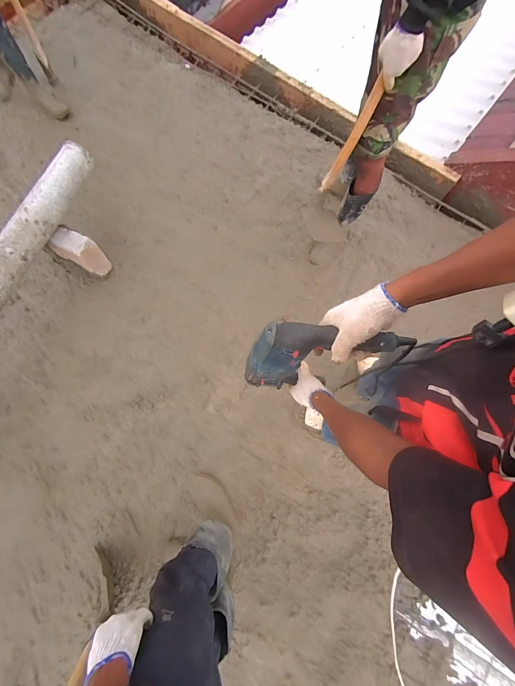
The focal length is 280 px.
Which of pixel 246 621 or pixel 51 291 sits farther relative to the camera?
pixel 51 291

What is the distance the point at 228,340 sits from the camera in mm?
1430

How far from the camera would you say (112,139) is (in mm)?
1637

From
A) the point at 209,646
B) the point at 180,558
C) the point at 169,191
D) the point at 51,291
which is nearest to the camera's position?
the point at 209,646

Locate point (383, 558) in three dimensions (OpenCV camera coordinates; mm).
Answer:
(504, 866, 1135)

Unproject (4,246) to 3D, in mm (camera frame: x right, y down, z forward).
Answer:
(-926, -351, 1033)

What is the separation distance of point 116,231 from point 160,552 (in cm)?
149.8

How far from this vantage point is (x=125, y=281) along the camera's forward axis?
4.660 feet

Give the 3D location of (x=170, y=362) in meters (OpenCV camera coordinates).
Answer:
(-0.409, 0.093, 1.331)

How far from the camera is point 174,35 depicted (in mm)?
1729

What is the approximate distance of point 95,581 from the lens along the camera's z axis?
106.8cm

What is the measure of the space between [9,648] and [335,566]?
4.023 feet

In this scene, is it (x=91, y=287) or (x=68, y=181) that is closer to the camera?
(x=68, y=181)

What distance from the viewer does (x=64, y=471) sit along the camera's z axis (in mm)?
1192

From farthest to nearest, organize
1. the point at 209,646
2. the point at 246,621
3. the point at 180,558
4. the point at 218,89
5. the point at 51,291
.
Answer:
the point at 218,89 > the point at 51,291 > the point at 246,621 > the point at 180,558 > the point at 209,646

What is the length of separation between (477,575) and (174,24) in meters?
2.648

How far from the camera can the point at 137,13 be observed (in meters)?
1.714

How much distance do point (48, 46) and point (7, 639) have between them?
2.705m

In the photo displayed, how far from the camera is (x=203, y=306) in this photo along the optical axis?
148.3 cm

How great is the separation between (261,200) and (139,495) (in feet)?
5.220

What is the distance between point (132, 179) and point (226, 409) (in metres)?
1.346

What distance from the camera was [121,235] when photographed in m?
1.470

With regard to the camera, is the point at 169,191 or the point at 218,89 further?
the point at 218,89
